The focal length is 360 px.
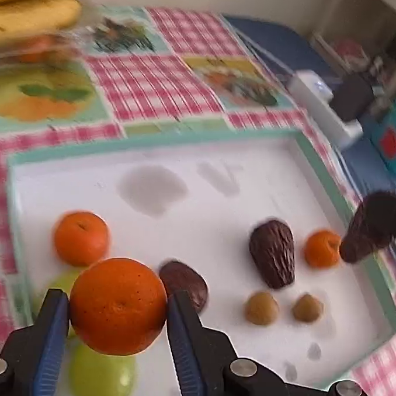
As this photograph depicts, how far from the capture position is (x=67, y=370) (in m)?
0.19

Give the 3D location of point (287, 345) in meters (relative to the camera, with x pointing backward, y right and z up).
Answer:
(-0.260, 0.075, -0.112)

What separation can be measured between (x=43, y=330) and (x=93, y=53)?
1.229 ft

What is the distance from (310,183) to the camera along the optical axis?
0.37 metres

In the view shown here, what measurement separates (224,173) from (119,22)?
27.2 centimetres

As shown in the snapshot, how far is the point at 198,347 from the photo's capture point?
8.4 cm

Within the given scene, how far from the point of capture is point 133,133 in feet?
1.04

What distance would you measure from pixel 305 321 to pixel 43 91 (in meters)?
0.31

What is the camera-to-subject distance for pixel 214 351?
83 millimetres

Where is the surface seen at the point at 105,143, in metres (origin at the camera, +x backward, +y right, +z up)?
(-0.272, -0.071, 0.043)

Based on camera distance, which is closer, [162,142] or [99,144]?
[99,144]

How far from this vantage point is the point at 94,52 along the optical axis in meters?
0.39

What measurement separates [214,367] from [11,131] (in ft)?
0.89

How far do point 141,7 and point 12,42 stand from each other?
265 mm

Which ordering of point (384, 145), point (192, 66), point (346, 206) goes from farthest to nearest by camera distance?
point (384, 145) > point (192, 66) > point (346, 206)

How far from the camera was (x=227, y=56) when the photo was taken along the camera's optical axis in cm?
47.4

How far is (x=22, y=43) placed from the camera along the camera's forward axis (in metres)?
0.29

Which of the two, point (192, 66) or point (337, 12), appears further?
point (337, 12)

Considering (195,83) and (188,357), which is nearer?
(188,357)

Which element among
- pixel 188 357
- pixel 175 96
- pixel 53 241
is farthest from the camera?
pixel 175 96

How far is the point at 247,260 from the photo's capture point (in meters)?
0.29

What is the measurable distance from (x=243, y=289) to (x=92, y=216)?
129 mm

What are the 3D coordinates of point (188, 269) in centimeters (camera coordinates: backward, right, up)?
(-23.7, -0.6, -4.7)
